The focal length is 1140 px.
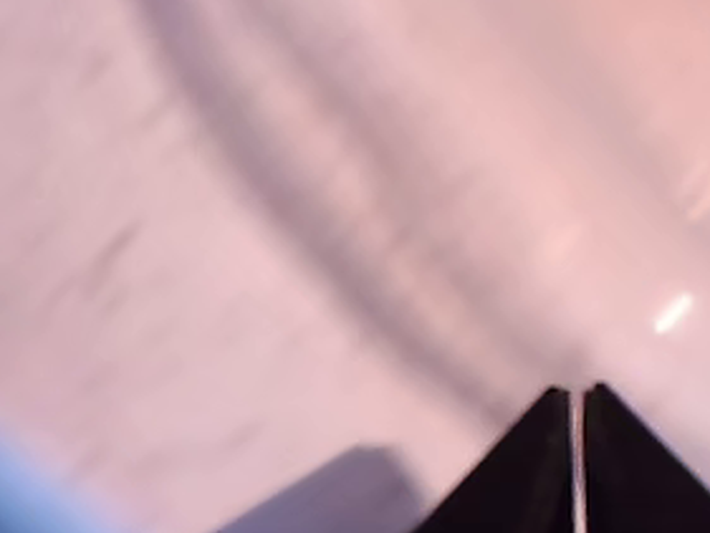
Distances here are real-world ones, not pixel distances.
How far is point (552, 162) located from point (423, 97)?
2.5 cm

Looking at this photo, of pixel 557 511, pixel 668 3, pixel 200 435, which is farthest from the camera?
pixel 668 3

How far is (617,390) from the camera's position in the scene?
0.570 feet

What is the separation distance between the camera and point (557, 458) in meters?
0.110

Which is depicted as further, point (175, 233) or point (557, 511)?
point (175, 233)

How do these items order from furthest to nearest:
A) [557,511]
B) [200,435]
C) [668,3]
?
[668,3] > [200,435] > [557,511]

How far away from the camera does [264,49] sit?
180 mm

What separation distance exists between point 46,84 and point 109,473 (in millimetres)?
54

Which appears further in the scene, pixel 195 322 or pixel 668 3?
pixel 668 3

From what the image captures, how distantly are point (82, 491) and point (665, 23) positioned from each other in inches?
5.60

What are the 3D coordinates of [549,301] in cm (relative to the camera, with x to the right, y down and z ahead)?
(3.0, 0.6, 17.6)

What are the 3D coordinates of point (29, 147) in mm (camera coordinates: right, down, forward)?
(-42, -16, 158)

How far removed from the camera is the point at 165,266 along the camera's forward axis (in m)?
0.157

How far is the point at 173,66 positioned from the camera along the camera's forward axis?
17.2 cm

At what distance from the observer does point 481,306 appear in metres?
0.172

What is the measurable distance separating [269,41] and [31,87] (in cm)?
3.6

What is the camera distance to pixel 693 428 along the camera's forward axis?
0.175 m

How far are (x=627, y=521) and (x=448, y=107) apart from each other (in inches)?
4.06

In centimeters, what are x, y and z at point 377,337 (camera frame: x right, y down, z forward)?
(0.3, 1.0, 16.3)

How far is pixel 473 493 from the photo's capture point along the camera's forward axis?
0.345 feet

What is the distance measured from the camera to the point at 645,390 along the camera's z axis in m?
0.175

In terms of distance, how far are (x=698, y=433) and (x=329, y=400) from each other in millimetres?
60
